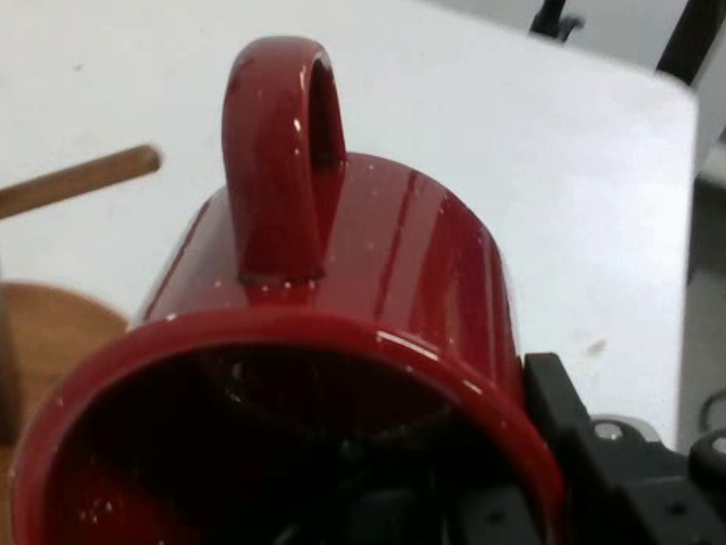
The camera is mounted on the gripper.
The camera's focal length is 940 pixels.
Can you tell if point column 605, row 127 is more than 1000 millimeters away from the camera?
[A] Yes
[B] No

B

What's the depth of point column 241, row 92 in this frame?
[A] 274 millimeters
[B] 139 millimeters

B

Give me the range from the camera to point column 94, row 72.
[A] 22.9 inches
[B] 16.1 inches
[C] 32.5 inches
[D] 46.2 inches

A

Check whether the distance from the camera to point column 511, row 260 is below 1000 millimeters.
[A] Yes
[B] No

A

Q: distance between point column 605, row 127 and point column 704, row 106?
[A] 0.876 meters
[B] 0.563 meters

B

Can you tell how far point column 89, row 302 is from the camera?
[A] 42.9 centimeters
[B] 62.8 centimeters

A

